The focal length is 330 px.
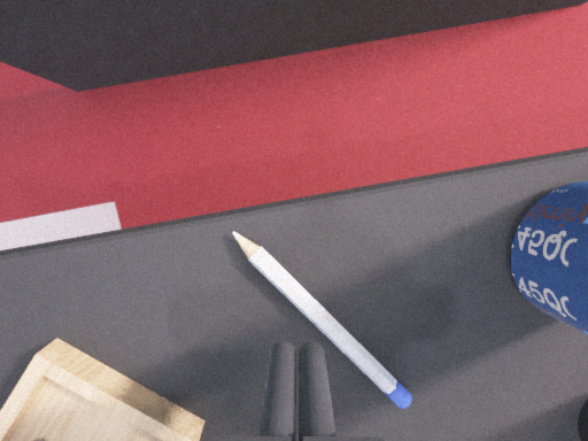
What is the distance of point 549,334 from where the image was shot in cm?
16.9

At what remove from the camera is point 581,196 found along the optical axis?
135 mm

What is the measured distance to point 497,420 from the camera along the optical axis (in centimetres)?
17.6

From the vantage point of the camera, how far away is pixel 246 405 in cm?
16.9

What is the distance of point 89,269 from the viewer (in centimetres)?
15.5

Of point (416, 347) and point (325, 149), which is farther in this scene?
point (325, 149)

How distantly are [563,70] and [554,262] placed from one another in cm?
118.7

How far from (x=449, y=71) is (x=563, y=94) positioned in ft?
1.167

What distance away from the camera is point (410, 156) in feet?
3.283

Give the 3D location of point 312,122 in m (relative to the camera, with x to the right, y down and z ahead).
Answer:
(0.056, -0.289, 0.975)

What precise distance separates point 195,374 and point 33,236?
0.682 meters

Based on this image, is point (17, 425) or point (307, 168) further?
point (307, 168)

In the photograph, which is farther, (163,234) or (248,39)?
(248,39)

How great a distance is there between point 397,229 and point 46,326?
174 mm

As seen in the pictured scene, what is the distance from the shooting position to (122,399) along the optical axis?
0.152 m

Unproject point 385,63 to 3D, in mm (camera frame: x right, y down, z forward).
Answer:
(264, -453, 958)

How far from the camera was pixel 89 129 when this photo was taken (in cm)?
95.4
